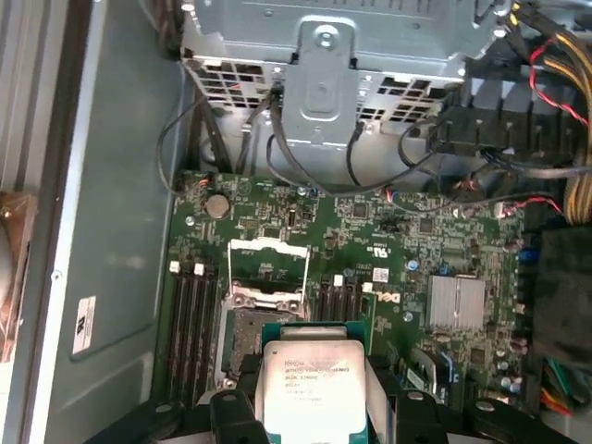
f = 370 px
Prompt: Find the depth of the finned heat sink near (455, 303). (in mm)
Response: I'd estimate 302 mm.

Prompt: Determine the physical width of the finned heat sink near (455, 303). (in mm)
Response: About 47 mm across.

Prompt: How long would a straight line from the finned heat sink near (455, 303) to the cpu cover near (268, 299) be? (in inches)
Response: roughly 6.1 in

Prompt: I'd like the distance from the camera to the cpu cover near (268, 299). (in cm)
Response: It's 30.5 cm away.

